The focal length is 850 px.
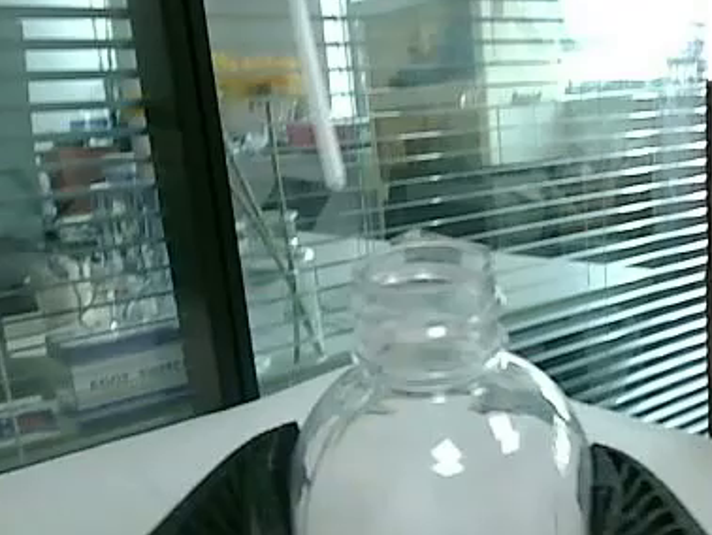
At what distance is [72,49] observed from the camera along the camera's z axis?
0.765 m

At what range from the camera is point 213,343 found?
0.804m

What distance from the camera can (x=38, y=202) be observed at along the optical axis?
0.772 meters

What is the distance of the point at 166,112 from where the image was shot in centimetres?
77.8

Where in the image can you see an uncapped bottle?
[437, 518]

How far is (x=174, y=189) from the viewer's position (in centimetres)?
78.7

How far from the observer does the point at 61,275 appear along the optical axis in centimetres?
77.7
